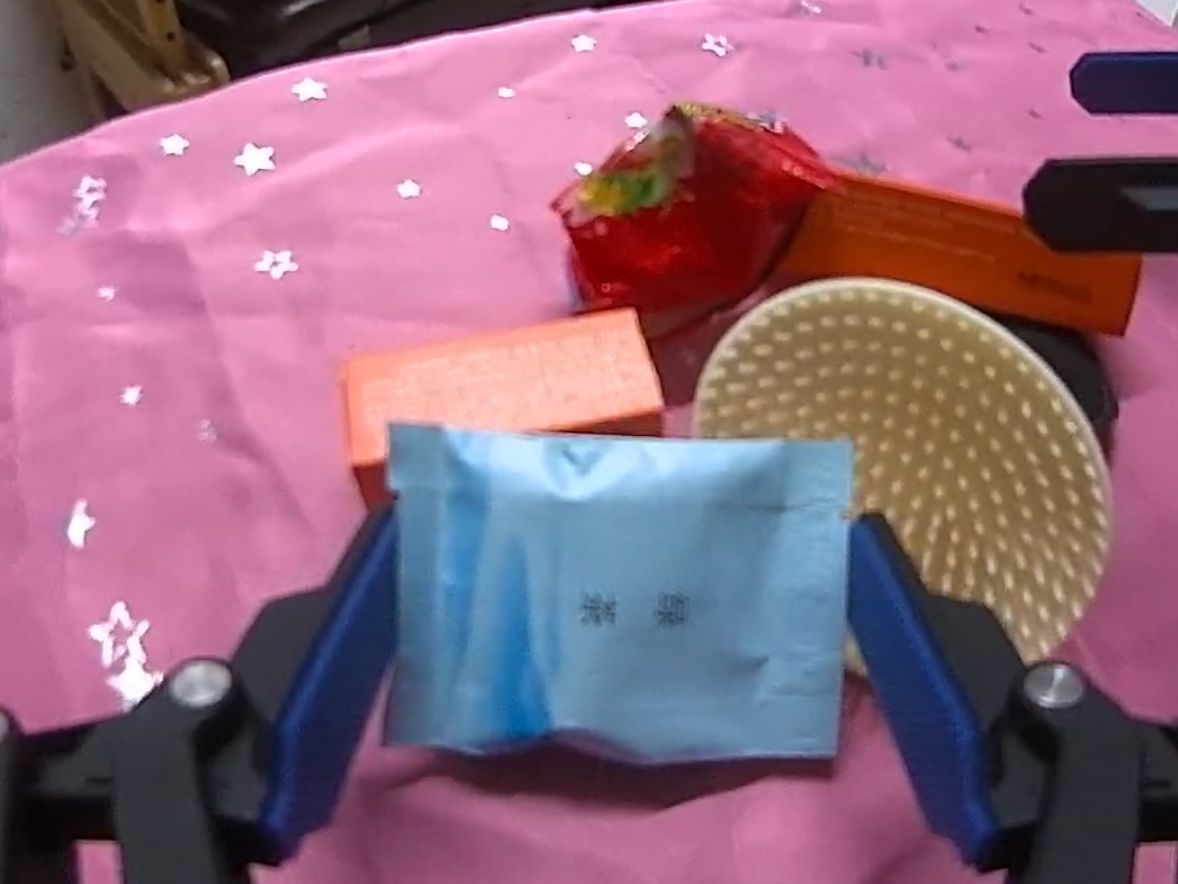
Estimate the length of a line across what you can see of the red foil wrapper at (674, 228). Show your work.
Real size ≈ 5.4 cm
Endpoints: (583, 299), (795, 135)
Apparent size = sqrt((795 - 583)^2 + (299 - 135)^2) = 268 px
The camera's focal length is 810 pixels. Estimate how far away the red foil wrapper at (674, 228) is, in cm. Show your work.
Distance from the camera = focal length * real size / apparent size = 810 * 5.4 / 268 = 16.3 cm
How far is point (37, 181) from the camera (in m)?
0.20
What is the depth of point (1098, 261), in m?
0.16
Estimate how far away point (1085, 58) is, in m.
0.20
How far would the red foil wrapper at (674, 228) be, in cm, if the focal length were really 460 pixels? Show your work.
Distance from the camera = focal length * real size / apparent size = 460 * 5.4 / 268 = 9.3 cm
